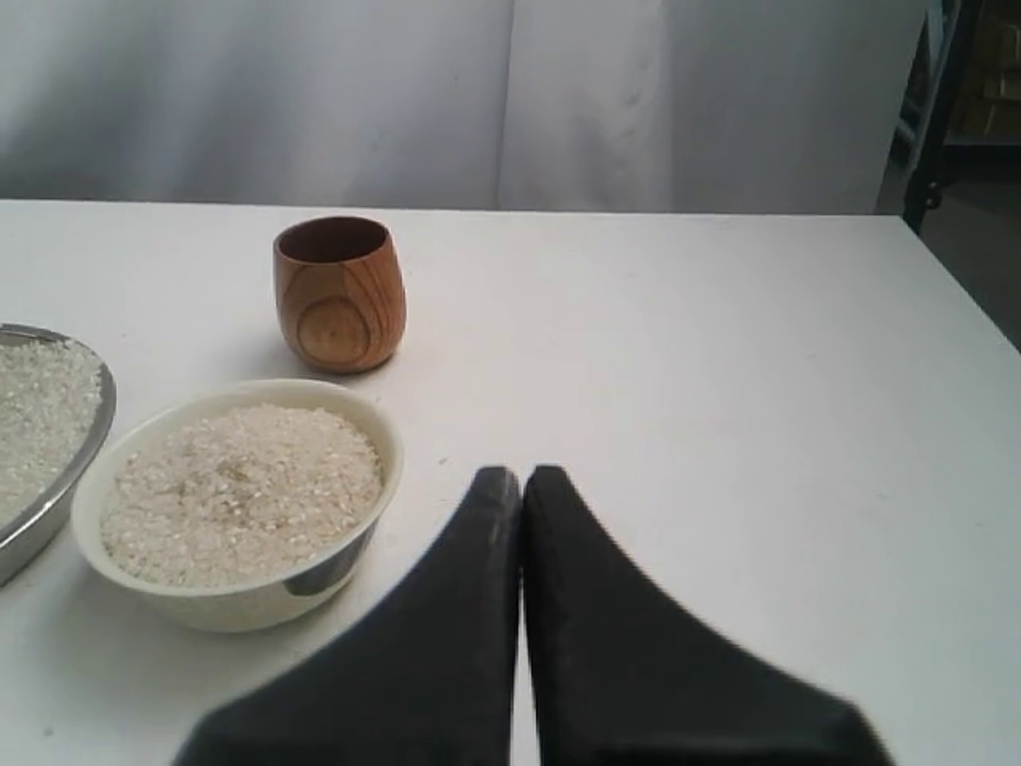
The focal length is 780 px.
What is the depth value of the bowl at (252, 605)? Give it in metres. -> About 0.285 m from the camera.
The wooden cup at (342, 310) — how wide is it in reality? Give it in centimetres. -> 7.3 cm, roughly.
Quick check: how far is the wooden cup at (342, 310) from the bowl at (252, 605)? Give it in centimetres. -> ~19.2 cm
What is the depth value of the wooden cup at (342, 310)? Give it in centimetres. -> About 43.9 cm.
